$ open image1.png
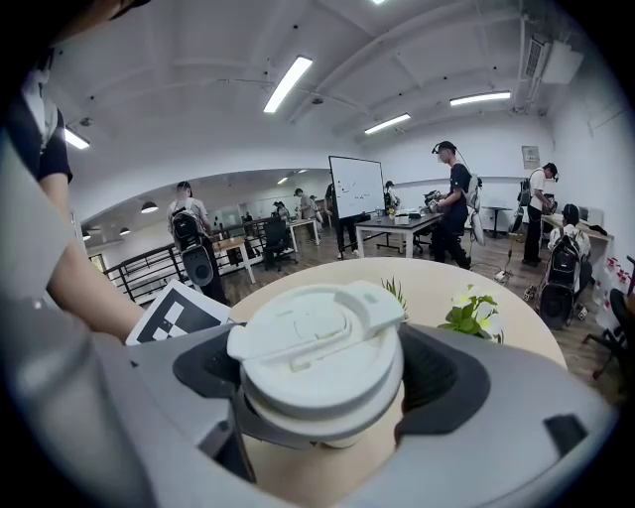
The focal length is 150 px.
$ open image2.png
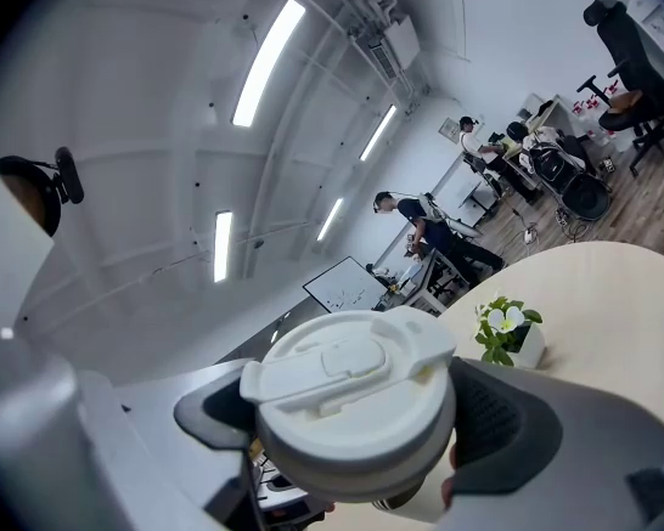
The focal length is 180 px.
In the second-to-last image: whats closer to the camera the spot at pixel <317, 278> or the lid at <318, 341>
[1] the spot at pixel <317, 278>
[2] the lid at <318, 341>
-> 2
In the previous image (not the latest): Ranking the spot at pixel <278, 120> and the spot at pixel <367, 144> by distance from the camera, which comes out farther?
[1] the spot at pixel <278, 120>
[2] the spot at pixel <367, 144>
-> 2
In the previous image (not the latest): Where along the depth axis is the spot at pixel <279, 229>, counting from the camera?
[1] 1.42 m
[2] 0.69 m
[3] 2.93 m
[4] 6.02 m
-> 3
